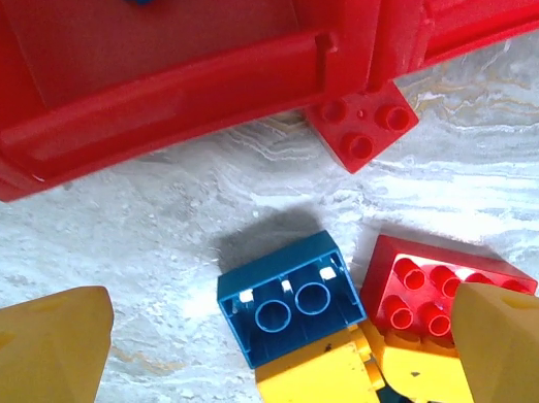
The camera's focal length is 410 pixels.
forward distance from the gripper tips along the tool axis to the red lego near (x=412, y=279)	52 mm.
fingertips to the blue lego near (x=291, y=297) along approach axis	49 mm.
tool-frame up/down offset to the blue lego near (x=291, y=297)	Down by 45 mm.
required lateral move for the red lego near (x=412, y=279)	Right.
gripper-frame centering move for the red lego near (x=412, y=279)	Right by 51 mm / down by 38 mm.
